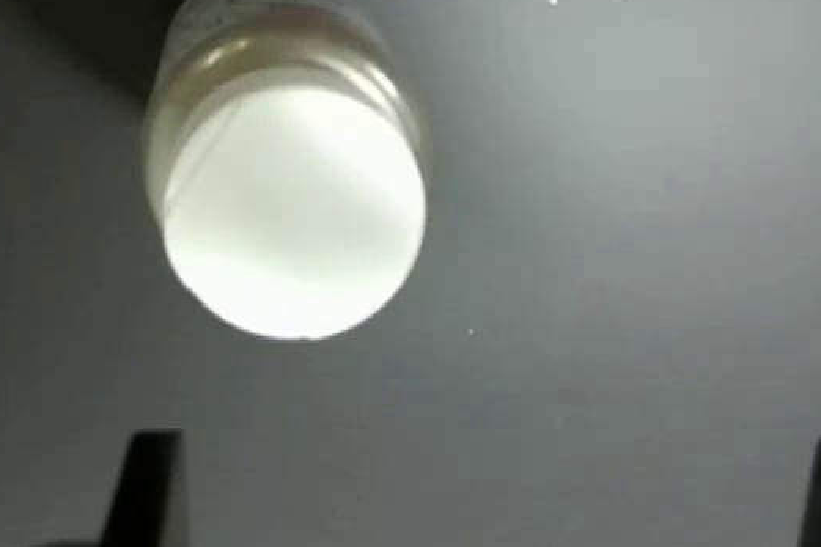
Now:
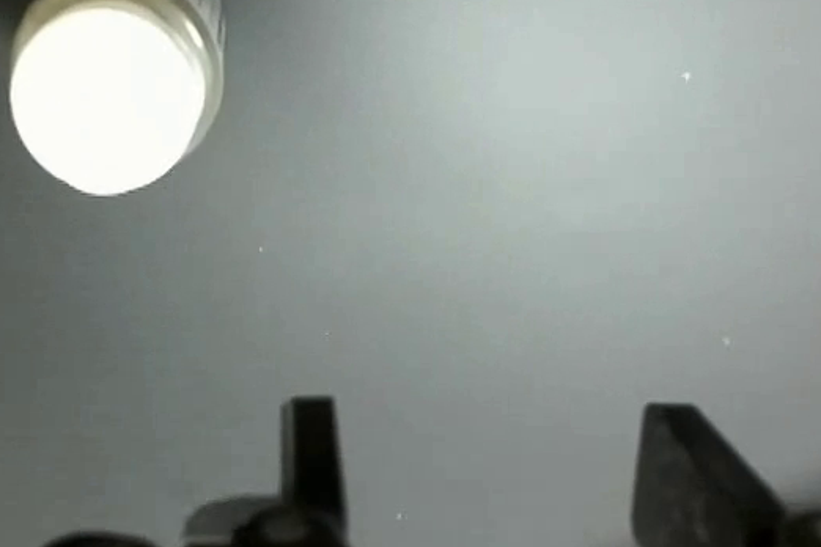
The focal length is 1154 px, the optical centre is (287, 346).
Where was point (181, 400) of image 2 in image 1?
[386, 519]
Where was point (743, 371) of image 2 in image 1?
out of view
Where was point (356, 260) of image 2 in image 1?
[592, 329]
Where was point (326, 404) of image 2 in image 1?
on the gripper
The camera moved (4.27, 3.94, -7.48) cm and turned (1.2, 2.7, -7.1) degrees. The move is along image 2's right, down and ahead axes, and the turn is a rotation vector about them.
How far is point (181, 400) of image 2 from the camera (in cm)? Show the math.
In image 1: (386, 519)
Lens distortion: small
With the camera's turn undone = (386, 519) rotated by (-1.2, -2.7, 7.1) degrees = (308, 551)
Disparity in y = 551 - 400 = 151 px
Pixels from centre = 551 - 346 = 205 px
Depth = (focal length * move down - pixels from centre * move ahead) / disparity = (1154 * 3.94 - 205 * (-7.48)) / 151 = (4546.76 - (-1533.4)) / 151 = 6080.16 / 151 = 40.3 cm
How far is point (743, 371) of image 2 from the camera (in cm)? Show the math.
In image 1: out of view, so can't triangulate
Estimated depth: about 40.6 cm
